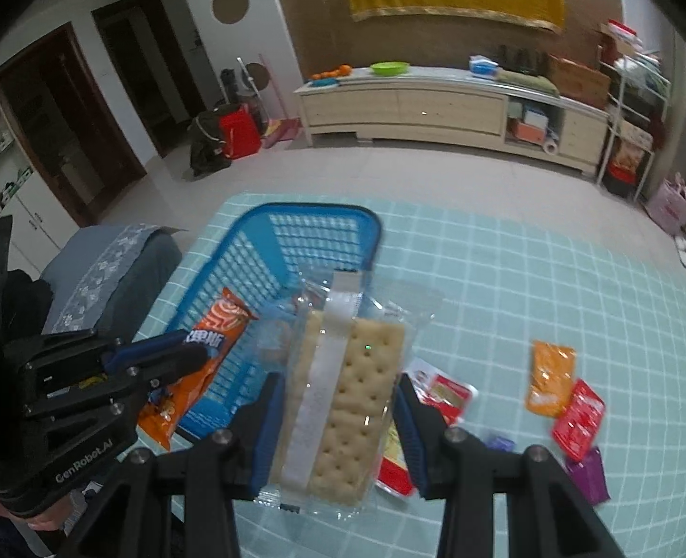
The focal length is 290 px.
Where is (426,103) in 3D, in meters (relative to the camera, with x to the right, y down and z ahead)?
(0.408, -0.866, 1.199)

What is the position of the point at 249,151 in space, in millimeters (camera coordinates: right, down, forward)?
(-604, -846, 1715)

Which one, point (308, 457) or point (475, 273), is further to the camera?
point (475, 273)

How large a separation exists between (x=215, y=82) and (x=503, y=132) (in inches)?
109.92

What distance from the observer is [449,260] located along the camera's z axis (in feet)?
1.258

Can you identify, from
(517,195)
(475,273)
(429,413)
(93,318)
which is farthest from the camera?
(517,195)

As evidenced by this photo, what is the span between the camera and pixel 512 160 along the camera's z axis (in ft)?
4.057

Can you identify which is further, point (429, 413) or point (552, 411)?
point (552, 411)

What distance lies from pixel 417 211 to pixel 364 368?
0.396 meters

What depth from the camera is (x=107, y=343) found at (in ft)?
0.390

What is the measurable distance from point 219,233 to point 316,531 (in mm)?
508

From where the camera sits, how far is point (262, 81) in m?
1.574

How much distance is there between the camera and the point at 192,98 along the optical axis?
8.310 feet

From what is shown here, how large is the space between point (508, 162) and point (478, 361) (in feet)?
4.413

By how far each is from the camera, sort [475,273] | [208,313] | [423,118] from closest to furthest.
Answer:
1. [208,313]
2. [475,273]
3. [423,118]

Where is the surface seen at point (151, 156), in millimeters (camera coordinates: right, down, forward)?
(-1818, -1227, 2201)

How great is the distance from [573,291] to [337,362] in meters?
0.387

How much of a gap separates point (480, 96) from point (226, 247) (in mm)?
1365

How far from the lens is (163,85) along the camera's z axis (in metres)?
2.424

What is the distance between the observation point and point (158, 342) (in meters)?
0.133

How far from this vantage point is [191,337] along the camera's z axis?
0.147 meters

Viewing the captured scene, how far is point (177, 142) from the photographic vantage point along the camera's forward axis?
8.248ft

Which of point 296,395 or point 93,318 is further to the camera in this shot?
point 93,318
